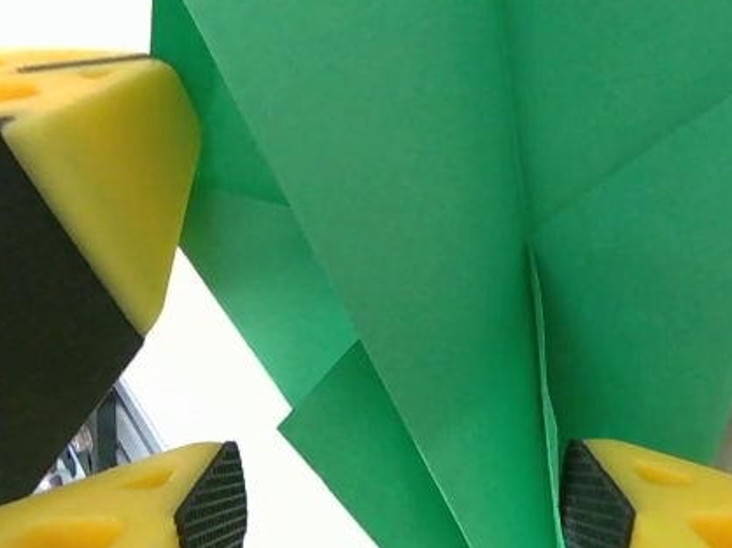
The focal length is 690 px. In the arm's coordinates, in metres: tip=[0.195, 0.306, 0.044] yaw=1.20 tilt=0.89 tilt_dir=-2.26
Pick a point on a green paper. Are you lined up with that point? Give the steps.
Green paper: pixel (505, 109)
Where the gripper would land if lowered vertically: (471, 441)
Gap right in the picture: about -0.007 m (measured in the arm's xy plane; from this camera angle, the point appears right of the landing spot)
Gap up in the picture: about 0.048 m
Picture right, in the arm's axes = (cos(yaw), sin(yaw)) = (cos(1.20), sin(1.20)) = (0.362, 0.932)
Picture up, in the arm's axes = (-sin(yaw), cos(yaw)) = (-0.932, 0.362)
Move = gap right * picture right + gap up * picture up = -0.007 * (0.362, 0.932) + 0.048 * (-0.932, 0.362) = (-0.047, 0.011) m
Goal = tip + move = (0.195, 0.306) + (-0.047, 0.011) = (0.148, 0.317) m
Length of the move = sqrt((-0.047)^2 + 0.011^2) = 0.048 m
Lined up (within 0.02 m)? 0.048 >= 0.02, so no
